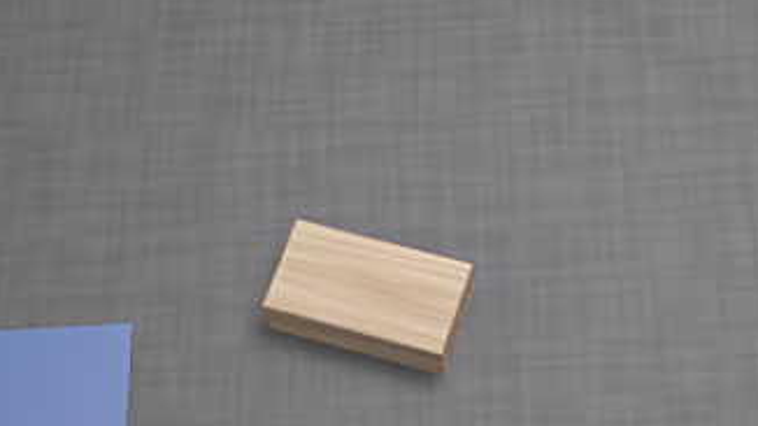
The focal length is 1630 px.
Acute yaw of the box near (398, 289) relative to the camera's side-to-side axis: 19°
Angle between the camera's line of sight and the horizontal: 61°
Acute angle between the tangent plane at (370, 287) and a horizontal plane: 0°
